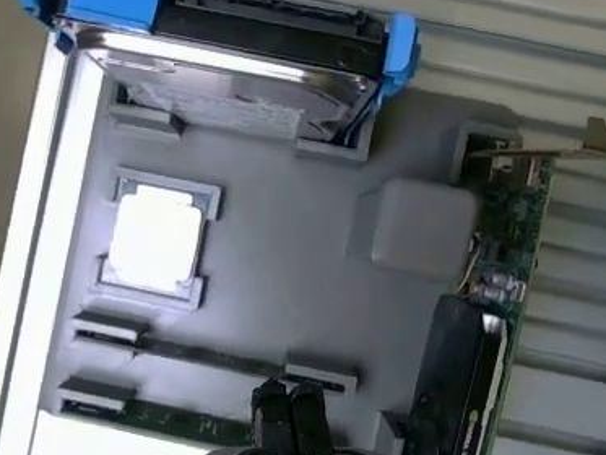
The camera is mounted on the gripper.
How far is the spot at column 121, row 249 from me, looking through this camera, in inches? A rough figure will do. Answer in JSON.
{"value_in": 12}

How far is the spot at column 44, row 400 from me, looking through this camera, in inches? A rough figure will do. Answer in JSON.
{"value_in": 13}

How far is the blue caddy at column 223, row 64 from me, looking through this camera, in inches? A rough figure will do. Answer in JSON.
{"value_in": 7}

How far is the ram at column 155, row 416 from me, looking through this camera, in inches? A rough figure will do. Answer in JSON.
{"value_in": 12}

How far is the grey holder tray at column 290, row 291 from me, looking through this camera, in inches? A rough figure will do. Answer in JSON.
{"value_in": 13}

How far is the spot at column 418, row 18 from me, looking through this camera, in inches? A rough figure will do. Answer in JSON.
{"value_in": 14}

